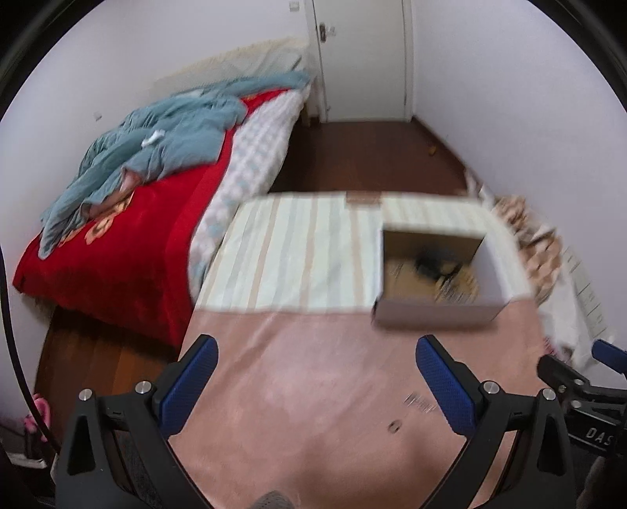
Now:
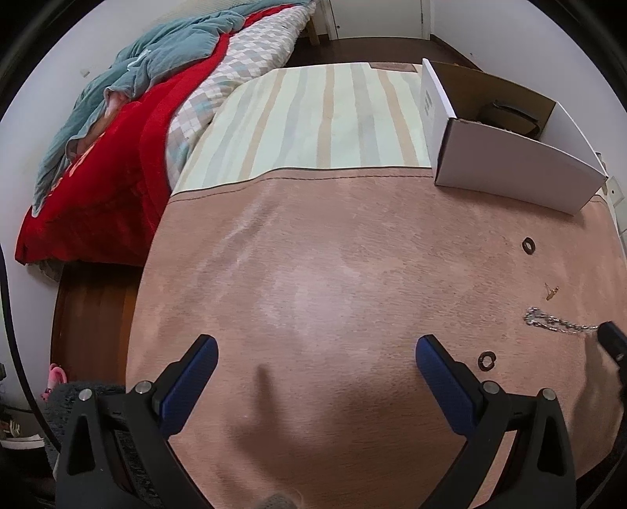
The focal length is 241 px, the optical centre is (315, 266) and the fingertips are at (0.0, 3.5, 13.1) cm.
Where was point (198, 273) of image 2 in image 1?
[222, 371]
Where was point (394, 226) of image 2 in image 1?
[342, 353]
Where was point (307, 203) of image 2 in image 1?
[293, 335]
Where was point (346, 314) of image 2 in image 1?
[315, 408]
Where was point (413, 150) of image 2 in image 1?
[362, 297]
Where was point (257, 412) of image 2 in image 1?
[263, 466]
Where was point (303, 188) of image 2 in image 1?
[290, 324]
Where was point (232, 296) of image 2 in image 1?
[246, 388]
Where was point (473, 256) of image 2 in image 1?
[389, 369]
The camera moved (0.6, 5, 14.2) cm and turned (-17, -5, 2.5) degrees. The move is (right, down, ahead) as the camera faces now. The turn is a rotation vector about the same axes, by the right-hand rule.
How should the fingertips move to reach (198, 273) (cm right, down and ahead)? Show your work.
In image 1: (222, 371)
Lens distortion: large, but it mostly cancels out here
With the camera's turn undone = (222, 371) rotated by (17, 5, -2.5) degrees = (254, 295)
Parallax in x = 254 - 198 = 56 px
Pixels from centre = 254 - 315 = -61 px
Depth = (focal length × move right - pixels from centre × move ahead) / parallax = (241 × 0.6 - (-61) × 14.2) / 56 = (144.6 - (-866.2)) / 56 = 1010.8 / 56 = 18.1 cm
Right of the camera ≈ -9.7 cm
Down from the camera ≈ 0.6 cm
Offset = (right, down, depth) - fingertips = (-9.7, 0.6, 18.1) - (0.0, 3.5, 13.1) = (-9.7, -2.9, 5.0) cm
Between the fingers? no
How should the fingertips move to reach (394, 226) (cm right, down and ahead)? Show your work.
In image 1: (342, 353)
Lens distortion: too large to triangulate
Depth ≈ 17.1 cm
Right of the camera ≈ 5.9 cm
Down from the camera ≈ -2.9 cm
Offset = (right, down, depth) - fingertips = (5.9, -2.9, 17.1) - (0.0, 3.5, 13.1) = (5.9, -6.4, 4.0) cm
Between the fingers? no
